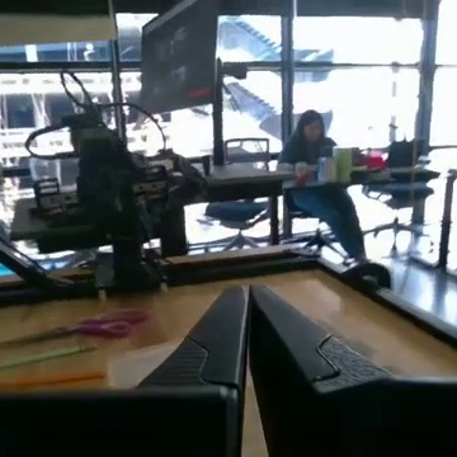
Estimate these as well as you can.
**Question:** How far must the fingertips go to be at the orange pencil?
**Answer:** 429mm

